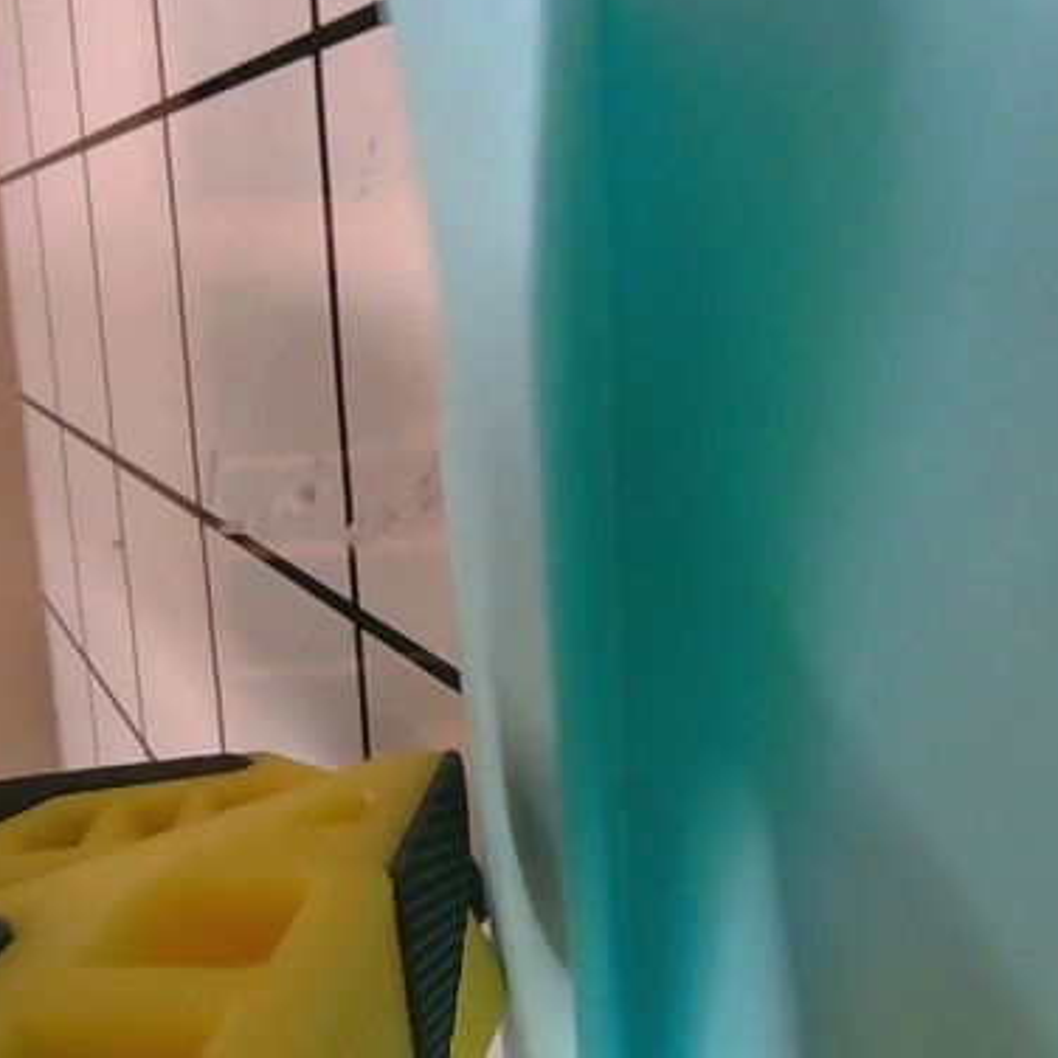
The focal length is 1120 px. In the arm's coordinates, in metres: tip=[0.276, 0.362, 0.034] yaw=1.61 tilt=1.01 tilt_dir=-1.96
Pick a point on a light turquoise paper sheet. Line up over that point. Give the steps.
Light turquoise paper sheet: at (853, 215)
Going straight down, the gripper lands at: (762, 760)
Error right in the picture ≈ 0.007 m
Error up in the picture ≈ 0.049 m
Picture right, in the arm's axes = (cos(yaw), sin(yaw)) = (cos(1.61), sin(1.61)) = (-0.039, 0.999)
Picture up, in the arm's axes = (-sin(yaw), cos(yaw)) = (-0.999, -0.039)
Move = error right × picture right + error up × picture up = 0.007 × (-0.039, 0.999) + 0.049 × (-0.999, -0.039) = (-0.049, 0.005) m
Target = tip + move = (0.276, 0.362) + (-0.049, 0.005) = (0.227, 0.367) m
Length of the move = √((-0.049)² + 0.005²) = 0.049 m
Lined up already (within 0.02 m)? 0.049 ≥ 0.02, so no
